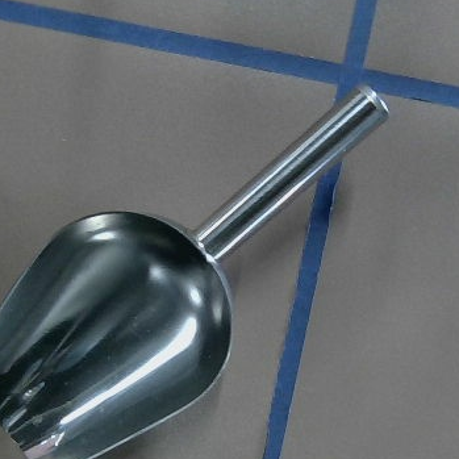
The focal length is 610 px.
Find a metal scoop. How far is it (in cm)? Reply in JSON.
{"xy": [109, 334], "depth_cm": 28.2}
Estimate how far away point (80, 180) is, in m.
0.303
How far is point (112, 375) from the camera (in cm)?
28.6
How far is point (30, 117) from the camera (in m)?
0.300
